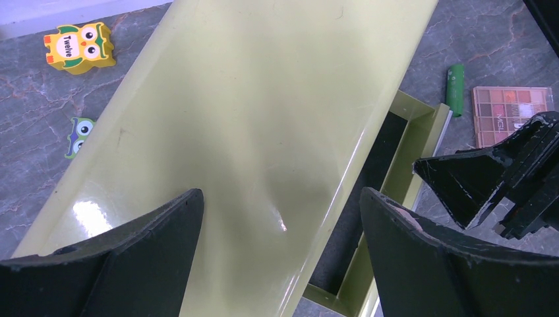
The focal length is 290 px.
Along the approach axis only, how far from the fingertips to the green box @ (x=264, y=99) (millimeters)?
49 mm.
